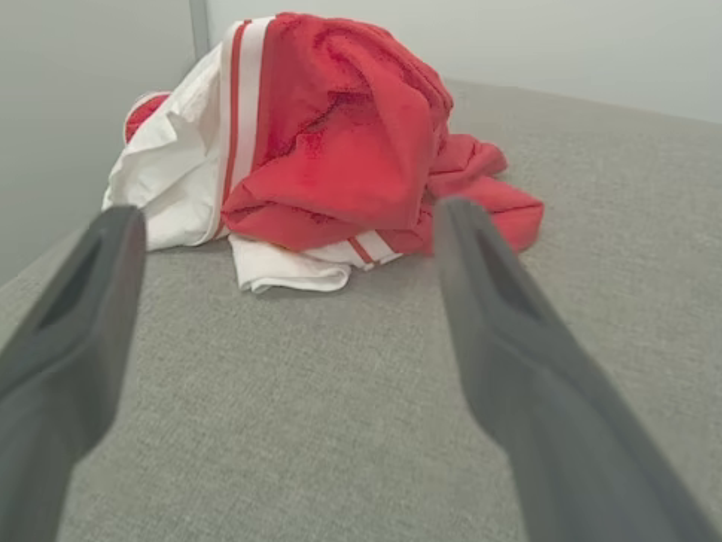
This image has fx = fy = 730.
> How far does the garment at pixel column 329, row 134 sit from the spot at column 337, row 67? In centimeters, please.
About 3.2 cm, straight-line.
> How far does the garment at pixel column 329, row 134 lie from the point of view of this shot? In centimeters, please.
Somewhere near 30.8 cm.
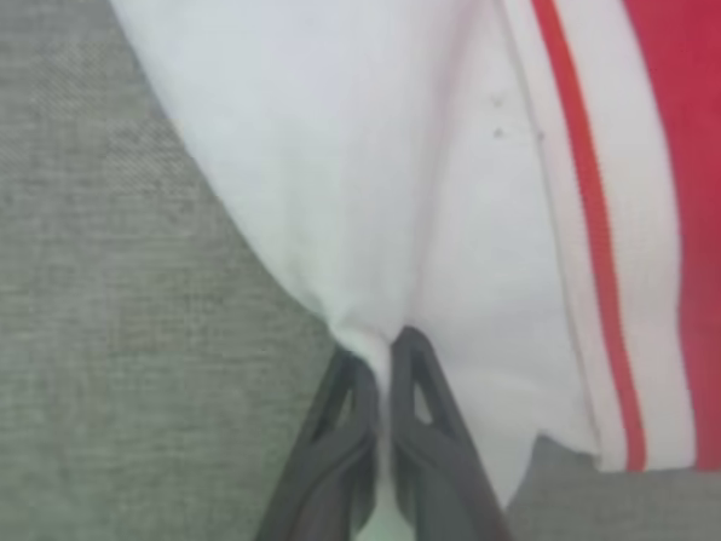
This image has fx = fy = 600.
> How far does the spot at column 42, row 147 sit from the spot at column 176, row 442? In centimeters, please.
About 5.4 cm, straight-line.
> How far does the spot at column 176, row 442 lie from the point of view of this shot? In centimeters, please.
Somewhere near 10.3 cm.
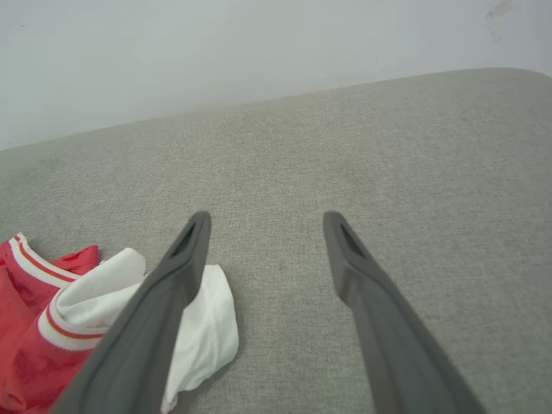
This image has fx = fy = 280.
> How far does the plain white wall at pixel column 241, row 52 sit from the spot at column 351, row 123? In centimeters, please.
About 32.2 cm, straight-line.
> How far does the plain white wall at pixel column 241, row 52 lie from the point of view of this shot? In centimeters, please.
Somewhere near 51.8 cm.
